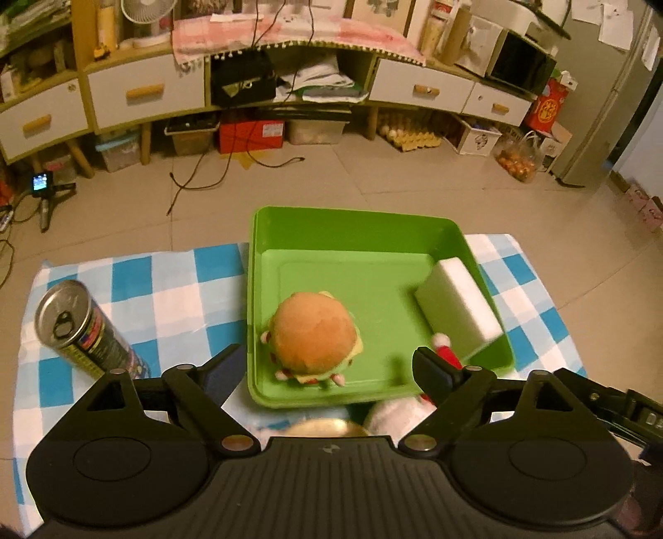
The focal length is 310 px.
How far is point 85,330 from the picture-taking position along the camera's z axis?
0.497 feet

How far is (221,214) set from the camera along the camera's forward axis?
2.674 ft

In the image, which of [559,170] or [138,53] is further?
[559,170]

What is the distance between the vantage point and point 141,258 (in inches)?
12.80

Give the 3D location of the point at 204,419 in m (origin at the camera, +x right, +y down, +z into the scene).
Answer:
(-0.032, 0.035, 0.068)

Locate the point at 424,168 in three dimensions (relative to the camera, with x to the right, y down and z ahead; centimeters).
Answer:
(37.3, -44.2, 114.1)

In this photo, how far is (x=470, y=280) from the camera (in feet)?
0.99

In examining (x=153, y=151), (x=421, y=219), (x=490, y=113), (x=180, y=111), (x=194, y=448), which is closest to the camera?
(x=194, y=448)

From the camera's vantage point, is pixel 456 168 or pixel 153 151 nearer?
pixel 153 151

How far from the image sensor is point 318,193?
933 mm

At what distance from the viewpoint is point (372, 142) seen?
3.851ft

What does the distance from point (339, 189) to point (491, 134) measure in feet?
2.97

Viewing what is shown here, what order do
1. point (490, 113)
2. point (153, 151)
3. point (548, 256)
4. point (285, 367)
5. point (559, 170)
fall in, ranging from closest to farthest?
point (285, 367) → point (153, 151) → point (548, 256) → point (490, 113) → point (559, 170)

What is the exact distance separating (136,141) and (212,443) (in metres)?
1.09

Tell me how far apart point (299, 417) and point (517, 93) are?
62.39 inches

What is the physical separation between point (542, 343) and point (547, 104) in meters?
1.59

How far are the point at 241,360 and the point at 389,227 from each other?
280 millimetres

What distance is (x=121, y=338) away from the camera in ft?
0.68

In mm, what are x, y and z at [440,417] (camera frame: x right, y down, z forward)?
(28, 35, 70)

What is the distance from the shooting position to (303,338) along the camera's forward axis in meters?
0.23

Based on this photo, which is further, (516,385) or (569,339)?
(569,339)

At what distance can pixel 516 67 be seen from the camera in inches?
36.06

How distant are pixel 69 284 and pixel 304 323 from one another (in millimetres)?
184
